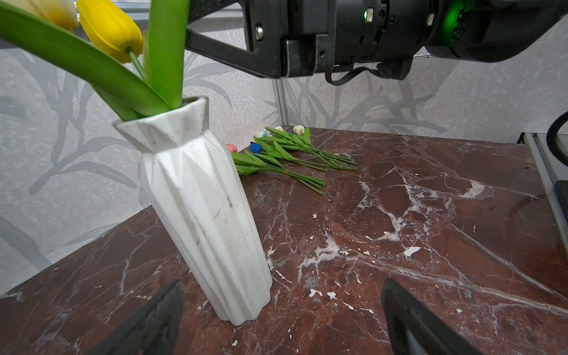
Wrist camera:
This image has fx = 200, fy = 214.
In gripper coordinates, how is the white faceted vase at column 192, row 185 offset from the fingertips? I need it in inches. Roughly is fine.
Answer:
left 3 in, up 0 in and forward 3 in
